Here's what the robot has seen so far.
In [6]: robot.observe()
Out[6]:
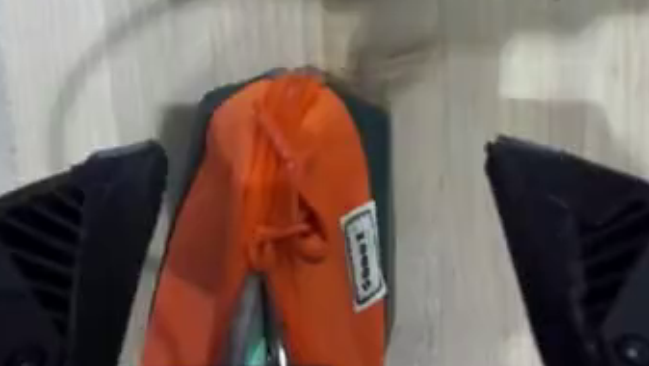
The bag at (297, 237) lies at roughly 206 millimeters from the camera.
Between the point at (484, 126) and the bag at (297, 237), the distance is 118 millimeters.
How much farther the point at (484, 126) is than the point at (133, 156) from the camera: 98 millimeters.
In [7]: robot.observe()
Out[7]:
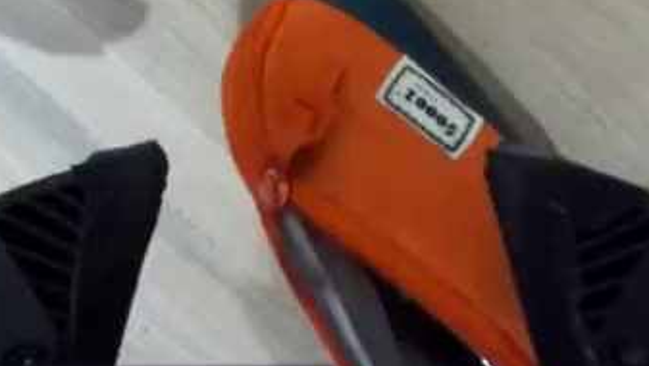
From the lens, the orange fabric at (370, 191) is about 221 millimeters away.
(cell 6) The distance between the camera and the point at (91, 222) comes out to 173 millimeters.
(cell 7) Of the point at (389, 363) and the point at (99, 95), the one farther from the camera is the point at (99, 95).
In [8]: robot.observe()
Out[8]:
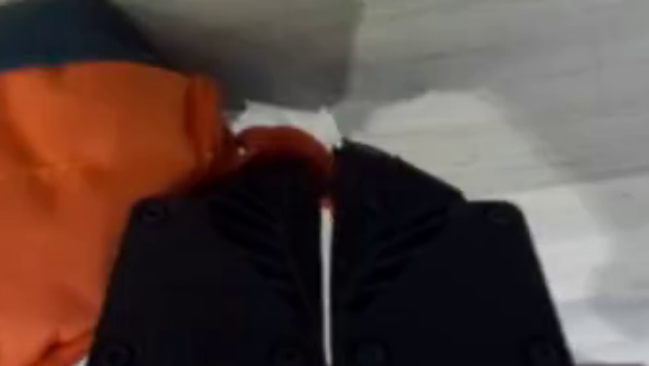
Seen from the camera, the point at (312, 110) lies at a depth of 217 millimeters.
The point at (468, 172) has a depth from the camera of 247 millimeters.
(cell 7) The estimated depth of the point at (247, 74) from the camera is 234 millimeters.
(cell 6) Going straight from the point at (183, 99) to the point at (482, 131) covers 125 millimeters.
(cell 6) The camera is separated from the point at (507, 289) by 310 millimeters.
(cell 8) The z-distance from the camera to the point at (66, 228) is 175 millimeters.
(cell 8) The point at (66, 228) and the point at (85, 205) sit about 7 millimeters from each other.
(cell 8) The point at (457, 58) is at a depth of 203 millimeters.
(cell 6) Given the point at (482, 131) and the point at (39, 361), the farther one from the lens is the point at (482, 131).
